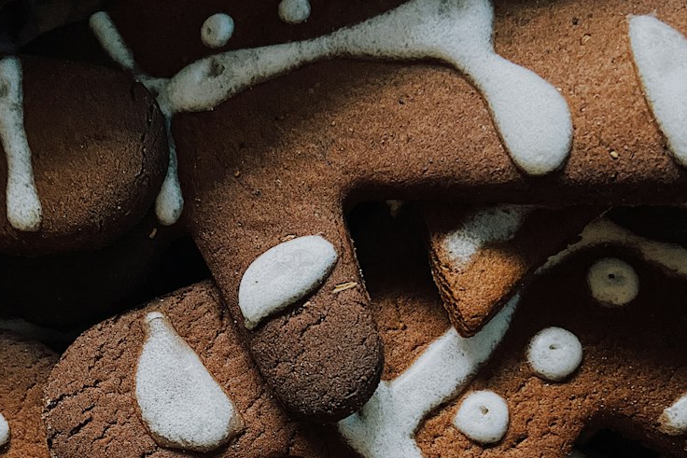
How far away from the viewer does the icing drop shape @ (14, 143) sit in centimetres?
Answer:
21.2
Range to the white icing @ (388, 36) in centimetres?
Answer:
20.6
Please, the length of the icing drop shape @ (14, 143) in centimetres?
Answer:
2.2
